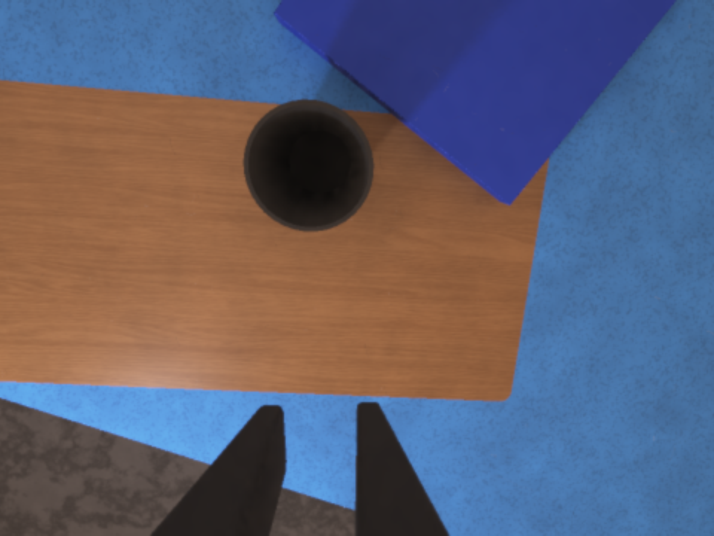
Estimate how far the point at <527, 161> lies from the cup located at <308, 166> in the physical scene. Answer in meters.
Straight line: 0.178 meters.
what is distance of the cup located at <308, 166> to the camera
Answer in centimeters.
The camera is 39.4 centimeters from the cup located at <308, 166>.
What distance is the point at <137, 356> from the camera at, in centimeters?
Estimated at 43.9 centimeters.
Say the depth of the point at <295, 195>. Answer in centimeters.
Depth: 36.4 centimeters.
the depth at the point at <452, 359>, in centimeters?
Roughly 44.4 centimeters.
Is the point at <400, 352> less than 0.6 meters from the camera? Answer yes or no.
Yes.
